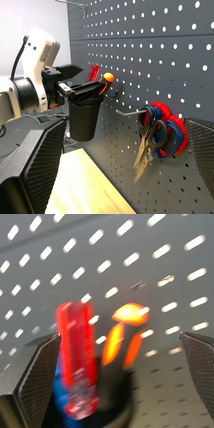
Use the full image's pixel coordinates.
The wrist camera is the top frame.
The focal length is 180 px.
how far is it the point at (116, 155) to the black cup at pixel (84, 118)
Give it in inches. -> Approximately 6.2 in.
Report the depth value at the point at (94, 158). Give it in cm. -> Approximately 59.1 cm.
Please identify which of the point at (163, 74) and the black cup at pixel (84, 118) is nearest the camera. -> The point at (163, 74).
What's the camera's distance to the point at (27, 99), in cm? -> Approximately 26.6 cm.
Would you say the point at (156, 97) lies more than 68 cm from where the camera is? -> No.
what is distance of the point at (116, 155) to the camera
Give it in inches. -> Approximately 17.7 in.
